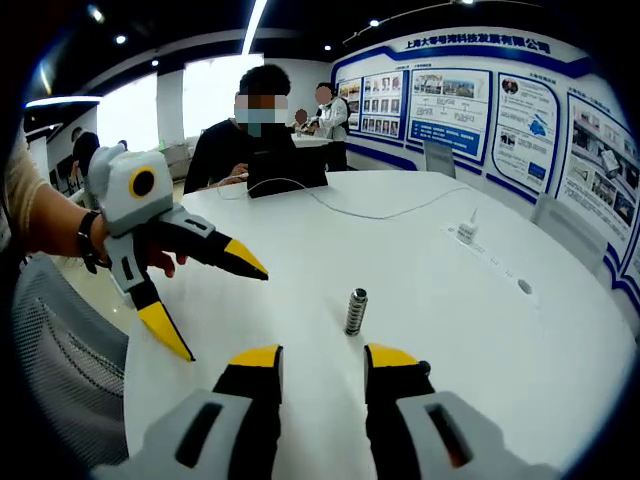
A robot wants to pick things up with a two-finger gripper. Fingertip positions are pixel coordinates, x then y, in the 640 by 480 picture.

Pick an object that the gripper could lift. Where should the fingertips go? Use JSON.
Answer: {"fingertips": [[335, 333], [372, 298]]}

